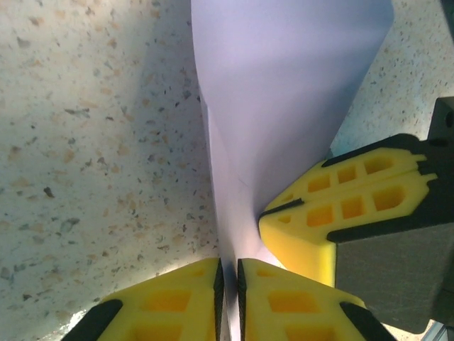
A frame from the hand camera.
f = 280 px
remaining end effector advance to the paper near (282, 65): 2.4 inches
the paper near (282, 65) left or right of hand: right
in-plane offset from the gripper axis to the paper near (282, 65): right by 0.9 inches, up by 2.3 inches
